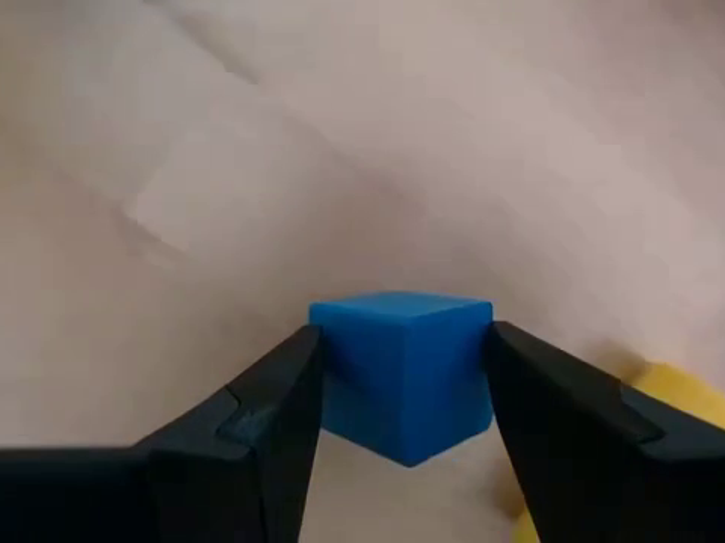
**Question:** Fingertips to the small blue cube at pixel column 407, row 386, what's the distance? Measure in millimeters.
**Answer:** 16 mm

